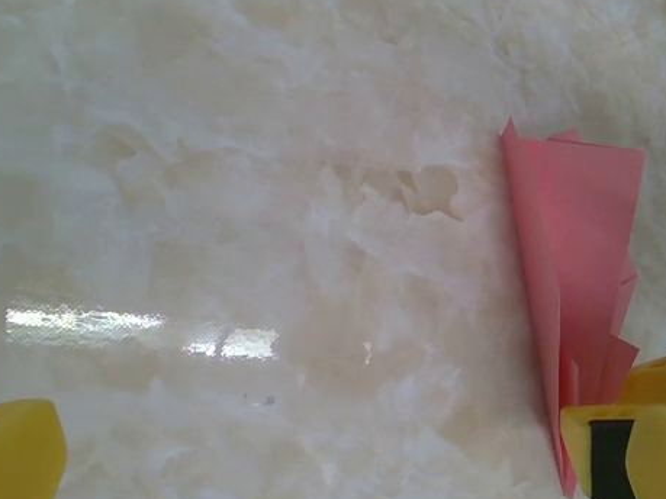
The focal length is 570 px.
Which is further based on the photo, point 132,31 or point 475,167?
point 475,167

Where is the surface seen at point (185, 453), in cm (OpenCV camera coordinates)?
(-5.2, 7.2, 20.6)

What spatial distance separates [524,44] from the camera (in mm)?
335

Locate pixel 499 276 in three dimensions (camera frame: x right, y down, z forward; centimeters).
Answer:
(8.9, 1.4, 30.4)

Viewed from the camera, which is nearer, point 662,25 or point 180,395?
point 180,395

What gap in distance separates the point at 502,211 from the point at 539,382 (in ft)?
0.314

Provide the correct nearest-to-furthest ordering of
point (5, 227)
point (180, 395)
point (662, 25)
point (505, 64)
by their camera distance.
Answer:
point (5, 227)
point (180, 395)
point (505, 64)
point (662, 25)

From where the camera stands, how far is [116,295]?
0.198 m

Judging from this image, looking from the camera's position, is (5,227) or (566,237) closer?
(5,227)

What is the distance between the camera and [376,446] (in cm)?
25.1

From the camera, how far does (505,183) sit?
313mm

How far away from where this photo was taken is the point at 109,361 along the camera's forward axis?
19.5 centimetres

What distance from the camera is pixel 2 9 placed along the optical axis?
185 millimetres

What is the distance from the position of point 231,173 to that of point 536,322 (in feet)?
0.615

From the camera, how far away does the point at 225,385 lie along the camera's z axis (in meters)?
0.216

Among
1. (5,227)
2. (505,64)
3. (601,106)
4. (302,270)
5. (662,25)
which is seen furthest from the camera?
(662,25)

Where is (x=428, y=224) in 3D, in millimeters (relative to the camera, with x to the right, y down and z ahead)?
(47, -13, 279)

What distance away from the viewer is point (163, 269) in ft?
0.680

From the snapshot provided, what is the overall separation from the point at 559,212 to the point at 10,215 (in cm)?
25.7

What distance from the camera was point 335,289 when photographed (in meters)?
0.247

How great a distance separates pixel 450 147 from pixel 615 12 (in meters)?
0.213

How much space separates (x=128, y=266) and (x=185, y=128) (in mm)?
56

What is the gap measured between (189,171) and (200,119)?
0.071 ft
